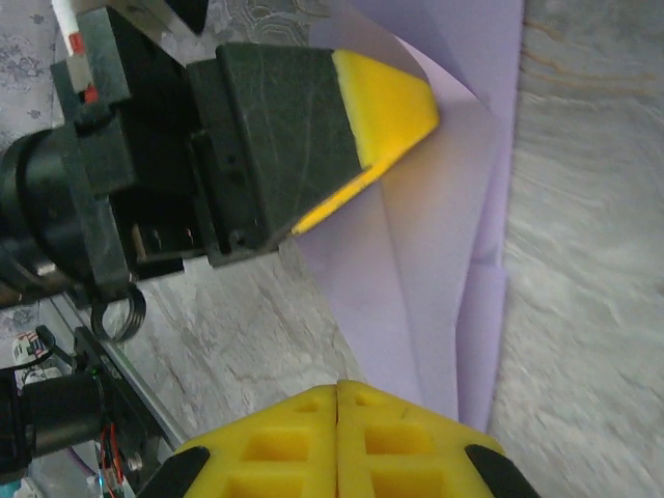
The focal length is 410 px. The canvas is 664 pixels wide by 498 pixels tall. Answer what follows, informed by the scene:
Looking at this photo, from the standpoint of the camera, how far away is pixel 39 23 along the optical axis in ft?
1.627

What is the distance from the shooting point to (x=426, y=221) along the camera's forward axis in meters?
0.148

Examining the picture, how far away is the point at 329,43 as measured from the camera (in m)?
0.178

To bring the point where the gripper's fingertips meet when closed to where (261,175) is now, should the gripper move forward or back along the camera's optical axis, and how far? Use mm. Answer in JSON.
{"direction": "forward", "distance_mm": 24}

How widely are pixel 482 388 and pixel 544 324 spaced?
0.031m

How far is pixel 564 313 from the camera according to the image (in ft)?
0.386

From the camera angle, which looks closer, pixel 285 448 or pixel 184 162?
pixel 285 448

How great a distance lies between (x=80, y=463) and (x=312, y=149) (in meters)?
0.474

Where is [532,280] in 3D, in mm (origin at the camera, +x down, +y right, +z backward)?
(10, 61, -124)

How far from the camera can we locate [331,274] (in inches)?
7.18

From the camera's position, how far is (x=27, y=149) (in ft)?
0.414

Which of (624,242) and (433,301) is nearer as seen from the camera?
(624,242)

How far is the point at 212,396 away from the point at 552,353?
0.209m

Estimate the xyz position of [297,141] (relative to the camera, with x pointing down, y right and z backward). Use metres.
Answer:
(-0.031, -0.010, -0.116)

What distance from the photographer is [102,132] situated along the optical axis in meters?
0.096

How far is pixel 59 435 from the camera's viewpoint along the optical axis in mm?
335

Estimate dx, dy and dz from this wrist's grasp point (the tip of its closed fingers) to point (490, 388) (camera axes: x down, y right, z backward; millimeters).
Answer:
(11, 51, -40)

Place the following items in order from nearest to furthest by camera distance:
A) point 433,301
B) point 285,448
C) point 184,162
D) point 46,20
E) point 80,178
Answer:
point 285,448
point 80,178
point 184,162
point 433,301
point 46,20

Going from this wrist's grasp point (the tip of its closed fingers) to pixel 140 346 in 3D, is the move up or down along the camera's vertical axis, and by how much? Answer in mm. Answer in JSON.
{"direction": "down", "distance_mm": 46}

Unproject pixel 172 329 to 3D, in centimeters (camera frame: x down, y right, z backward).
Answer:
(5.8, -11.7, -29.5)

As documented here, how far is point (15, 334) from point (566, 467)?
0.706 m

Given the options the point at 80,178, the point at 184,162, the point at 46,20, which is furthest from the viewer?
the point at 46,20

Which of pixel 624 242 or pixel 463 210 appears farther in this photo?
pixel 463 210

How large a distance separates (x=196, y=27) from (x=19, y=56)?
0.497 metres

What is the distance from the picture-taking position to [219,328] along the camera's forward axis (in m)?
0.249

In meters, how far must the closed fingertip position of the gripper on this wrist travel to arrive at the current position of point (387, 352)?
0.072

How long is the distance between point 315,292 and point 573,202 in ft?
0.368
